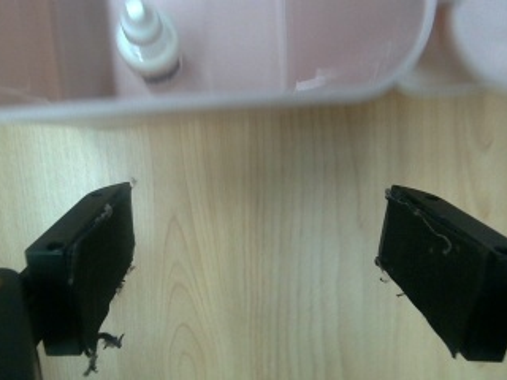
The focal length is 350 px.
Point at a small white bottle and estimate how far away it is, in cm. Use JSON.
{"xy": [148, 40], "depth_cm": 14.4}
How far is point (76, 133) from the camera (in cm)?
21.5
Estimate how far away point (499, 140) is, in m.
0.24
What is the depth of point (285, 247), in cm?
23.8
